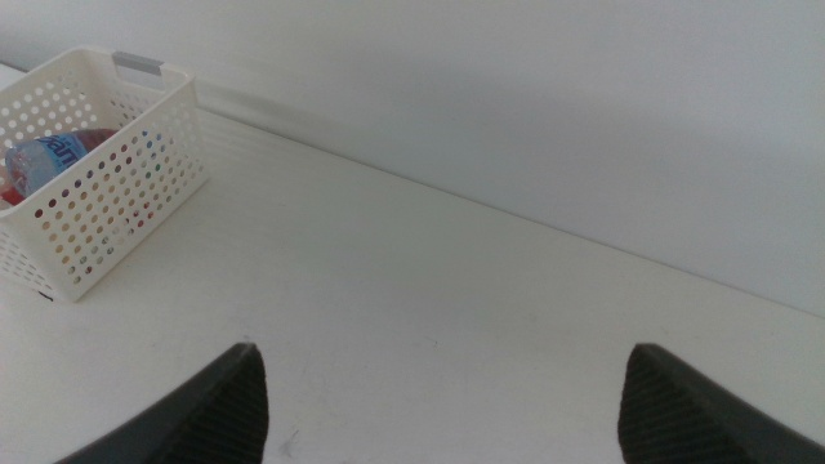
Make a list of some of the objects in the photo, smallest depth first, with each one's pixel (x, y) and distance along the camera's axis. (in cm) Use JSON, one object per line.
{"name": "white plastic basket", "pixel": [65, 237], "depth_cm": 56.3}
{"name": "plastic bottle", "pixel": [31, 165], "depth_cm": 62.3}

